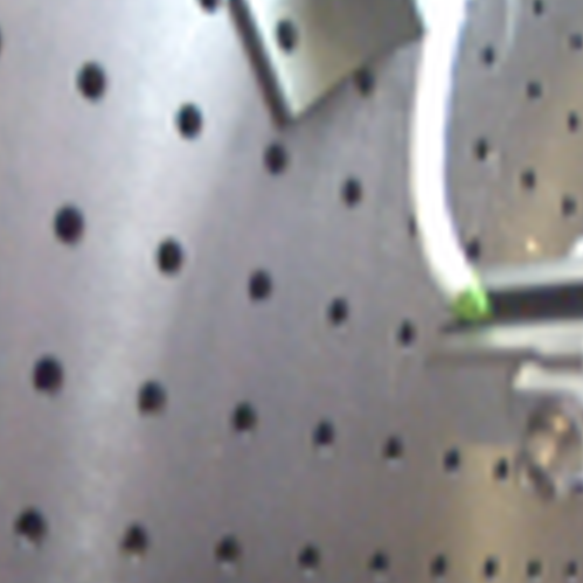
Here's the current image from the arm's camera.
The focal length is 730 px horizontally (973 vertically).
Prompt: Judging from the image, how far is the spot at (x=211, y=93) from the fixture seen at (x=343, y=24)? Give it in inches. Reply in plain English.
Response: approx 1.6 in

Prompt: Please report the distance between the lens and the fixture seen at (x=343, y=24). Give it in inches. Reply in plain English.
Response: Around 7.5 in.

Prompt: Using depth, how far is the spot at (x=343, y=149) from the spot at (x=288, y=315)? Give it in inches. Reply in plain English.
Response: They're about 1.5 in apart.

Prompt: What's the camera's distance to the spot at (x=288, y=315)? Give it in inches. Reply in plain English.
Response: 7.3 in or so.

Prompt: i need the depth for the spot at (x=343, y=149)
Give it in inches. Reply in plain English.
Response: About 7.7 in.

